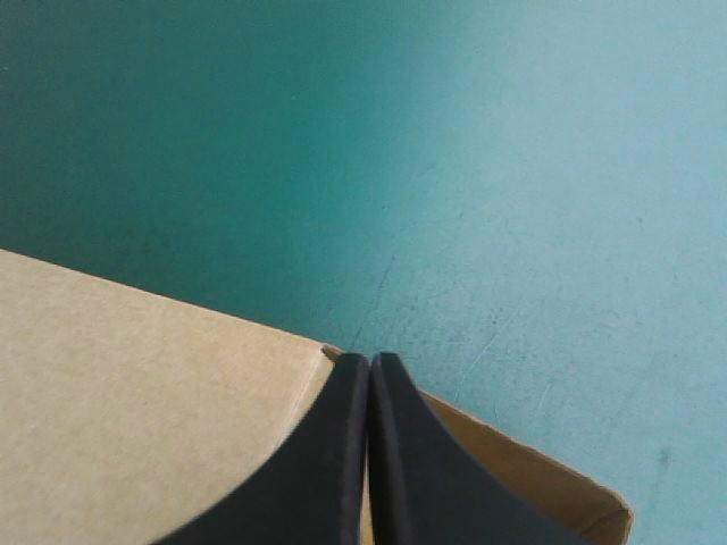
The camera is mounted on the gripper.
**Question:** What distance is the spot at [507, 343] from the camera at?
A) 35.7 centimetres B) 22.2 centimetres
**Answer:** A) 35.7 centimetres

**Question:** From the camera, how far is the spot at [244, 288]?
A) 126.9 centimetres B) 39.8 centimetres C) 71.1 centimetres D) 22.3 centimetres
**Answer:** B) 39.8 centimetres

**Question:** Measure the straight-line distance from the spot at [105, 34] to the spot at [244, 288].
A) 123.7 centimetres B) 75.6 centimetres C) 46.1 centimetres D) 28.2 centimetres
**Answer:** D) 28.2 centimetres

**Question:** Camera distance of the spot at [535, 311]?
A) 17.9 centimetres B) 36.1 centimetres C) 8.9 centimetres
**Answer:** B) 36.1 centimetres

